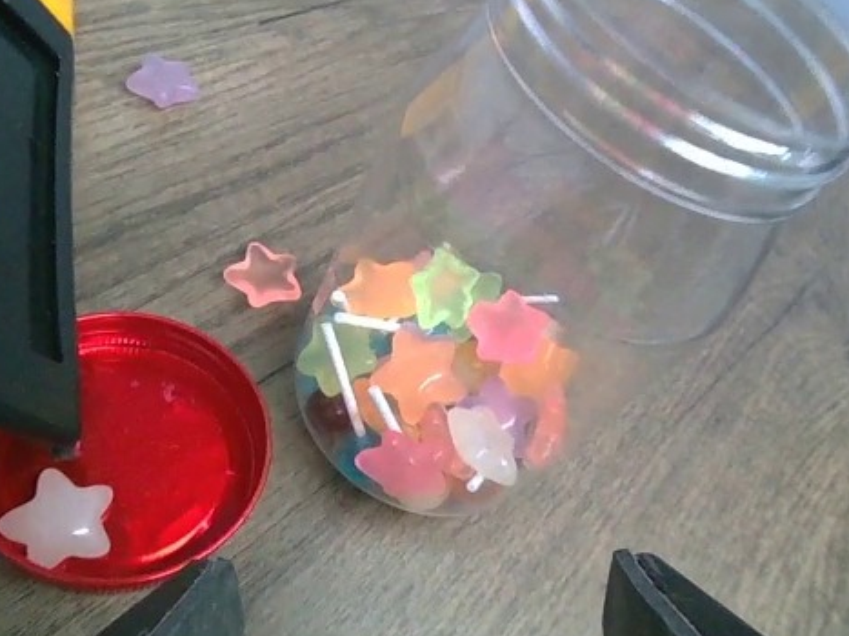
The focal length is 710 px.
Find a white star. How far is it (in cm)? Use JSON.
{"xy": [59, 526], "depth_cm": 14.5}
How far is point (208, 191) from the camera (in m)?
0.218
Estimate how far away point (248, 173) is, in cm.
22.8
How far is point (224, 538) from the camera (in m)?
0.156
